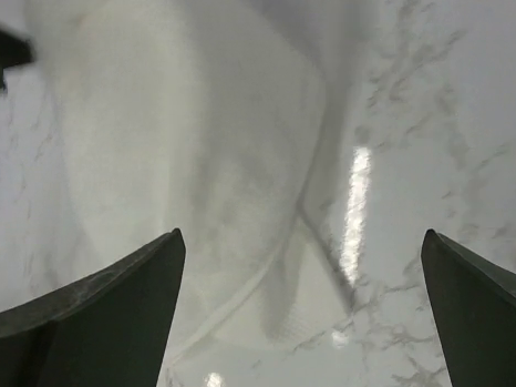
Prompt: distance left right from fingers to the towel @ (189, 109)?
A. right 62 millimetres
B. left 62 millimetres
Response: B

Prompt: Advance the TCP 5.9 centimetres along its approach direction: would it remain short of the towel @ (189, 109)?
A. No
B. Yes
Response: B

